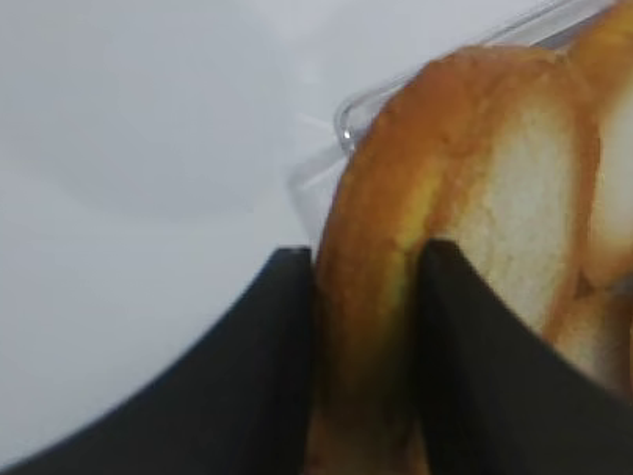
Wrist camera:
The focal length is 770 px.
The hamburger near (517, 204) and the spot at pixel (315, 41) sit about 7.2 inches from each other.
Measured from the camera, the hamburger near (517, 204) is 5.6 inches away.
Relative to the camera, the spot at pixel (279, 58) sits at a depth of 12.1 inches.
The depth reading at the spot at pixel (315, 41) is 12.0 inches.
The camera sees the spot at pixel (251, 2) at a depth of 12.0 inches.
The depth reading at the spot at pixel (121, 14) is 12.5 inches.
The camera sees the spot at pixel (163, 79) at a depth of 12.6 inches.
